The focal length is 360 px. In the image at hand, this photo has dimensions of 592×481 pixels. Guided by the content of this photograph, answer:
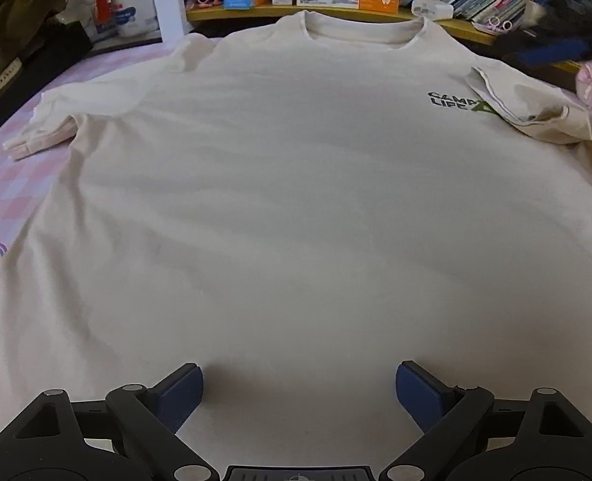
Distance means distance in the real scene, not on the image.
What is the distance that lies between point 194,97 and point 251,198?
16.9 cm

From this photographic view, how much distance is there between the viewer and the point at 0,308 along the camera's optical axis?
17.4 cm

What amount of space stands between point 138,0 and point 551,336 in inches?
27.52

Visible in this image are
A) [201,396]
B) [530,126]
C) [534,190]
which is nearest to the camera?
[201,396]

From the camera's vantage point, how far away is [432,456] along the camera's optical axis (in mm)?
61

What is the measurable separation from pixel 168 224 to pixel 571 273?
0.260 meters

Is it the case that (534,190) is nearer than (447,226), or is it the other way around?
(447,226)

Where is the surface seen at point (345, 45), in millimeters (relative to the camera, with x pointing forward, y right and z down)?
(418, 62, -253)

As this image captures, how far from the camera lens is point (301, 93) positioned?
0.326 m

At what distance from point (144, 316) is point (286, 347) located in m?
0.076

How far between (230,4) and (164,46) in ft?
0.378

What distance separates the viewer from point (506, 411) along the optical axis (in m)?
0.079

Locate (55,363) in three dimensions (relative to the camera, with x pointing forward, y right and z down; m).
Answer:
(0.154, -0.128, 0.061)

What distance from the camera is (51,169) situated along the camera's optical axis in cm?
27.6

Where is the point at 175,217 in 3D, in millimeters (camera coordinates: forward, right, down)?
(219, -75, -15)

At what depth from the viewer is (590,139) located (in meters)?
0.276

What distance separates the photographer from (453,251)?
19.9 cm

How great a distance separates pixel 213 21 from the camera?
49.7cm

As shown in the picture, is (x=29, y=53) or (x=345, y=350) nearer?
(x=345, y=350)

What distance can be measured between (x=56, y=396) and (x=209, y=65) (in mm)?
401

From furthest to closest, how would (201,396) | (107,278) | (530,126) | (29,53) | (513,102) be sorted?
(29,53)
(513,102)
(530,126)
(107,278)
(201,396)

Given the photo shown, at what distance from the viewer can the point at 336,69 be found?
36.6cm
